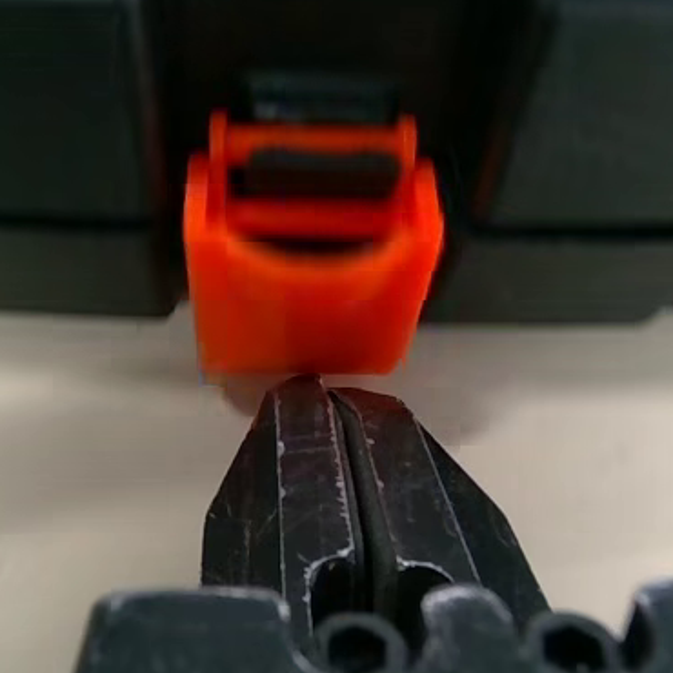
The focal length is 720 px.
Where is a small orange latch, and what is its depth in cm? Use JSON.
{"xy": [315, 290], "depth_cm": 7.4}
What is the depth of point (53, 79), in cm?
6.3
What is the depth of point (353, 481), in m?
0.073
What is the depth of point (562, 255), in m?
0.083
